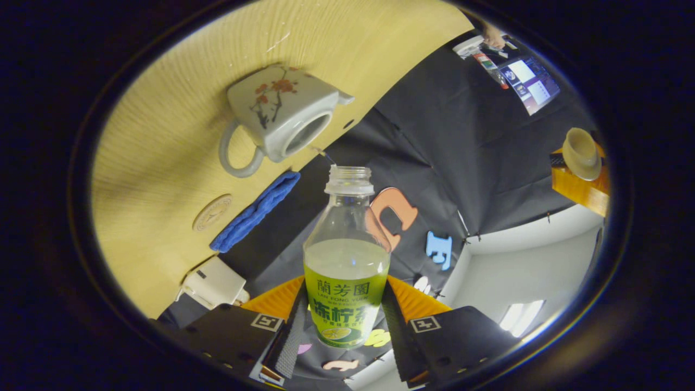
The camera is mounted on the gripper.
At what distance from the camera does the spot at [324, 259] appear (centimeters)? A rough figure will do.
10 cm, roughly.
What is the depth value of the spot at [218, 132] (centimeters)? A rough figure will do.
13 cm from the camera.
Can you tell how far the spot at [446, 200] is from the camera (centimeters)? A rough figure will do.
I'd say 116 cm.
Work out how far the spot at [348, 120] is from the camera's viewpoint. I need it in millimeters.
That's 582 mm.
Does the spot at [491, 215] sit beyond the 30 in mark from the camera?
yes
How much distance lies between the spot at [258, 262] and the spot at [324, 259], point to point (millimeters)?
Around 644 mm.
